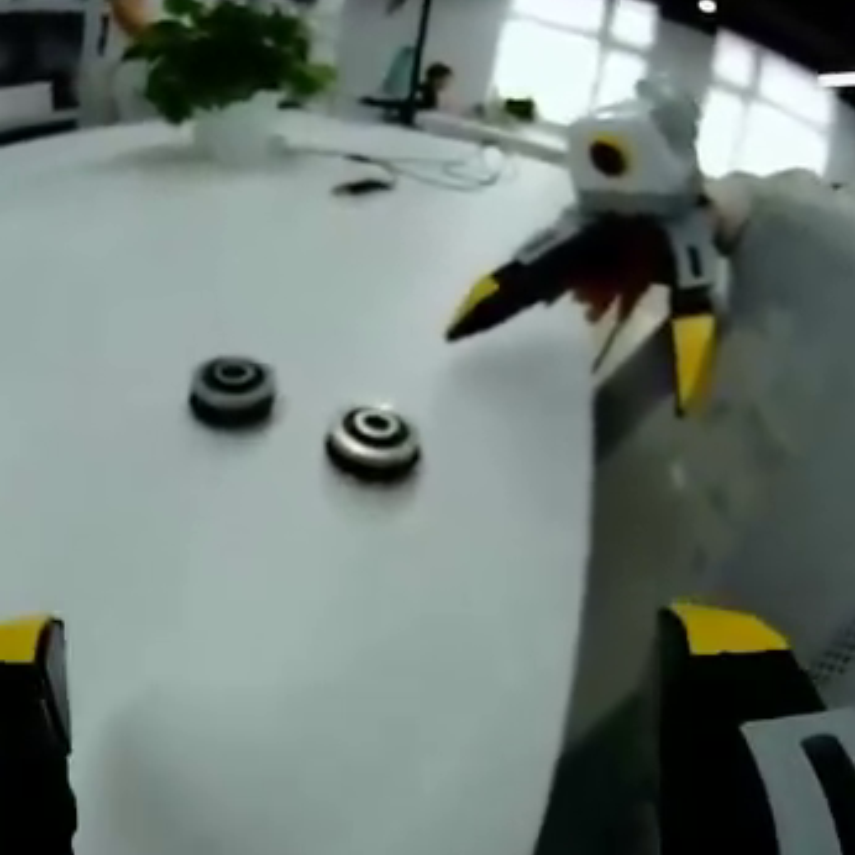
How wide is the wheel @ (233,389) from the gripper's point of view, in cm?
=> 4.2 cm
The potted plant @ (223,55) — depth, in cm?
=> 68.7 cm
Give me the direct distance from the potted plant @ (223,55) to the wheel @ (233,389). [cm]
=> 68.6 cm
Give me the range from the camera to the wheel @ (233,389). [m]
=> 0.245 m
